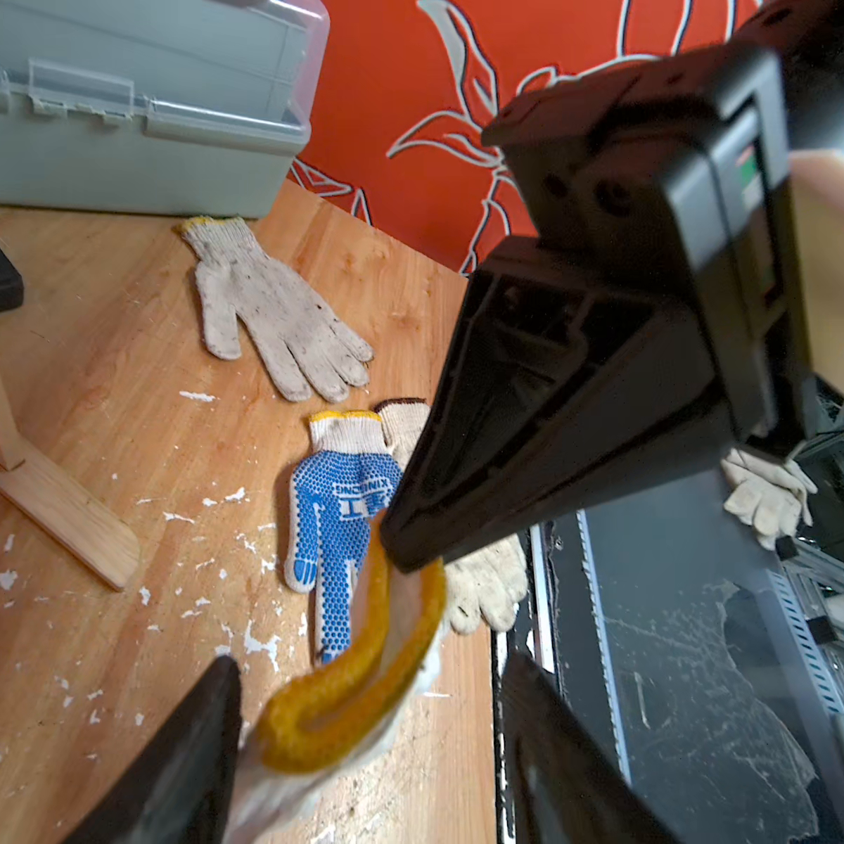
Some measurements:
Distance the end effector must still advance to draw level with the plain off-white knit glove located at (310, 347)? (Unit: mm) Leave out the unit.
389
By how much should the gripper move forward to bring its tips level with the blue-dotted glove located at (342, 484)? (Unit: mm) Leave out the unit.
273
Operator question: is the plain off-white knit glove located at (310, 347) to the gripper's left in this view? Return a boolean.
True
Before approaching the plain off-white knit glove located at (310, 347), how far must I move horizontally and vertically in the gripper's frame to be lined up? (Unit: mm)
left: 57, then down: 75
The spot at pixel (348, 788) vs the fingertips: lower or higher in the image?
Lower
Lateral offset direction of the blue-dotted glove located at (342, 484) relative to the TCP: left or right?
left
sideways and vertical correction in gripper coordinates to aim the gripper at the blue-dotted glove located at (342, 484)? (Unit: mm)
left: 21, then down: 151
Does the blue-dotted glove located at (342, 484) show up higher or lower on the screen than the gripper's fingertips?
Higher
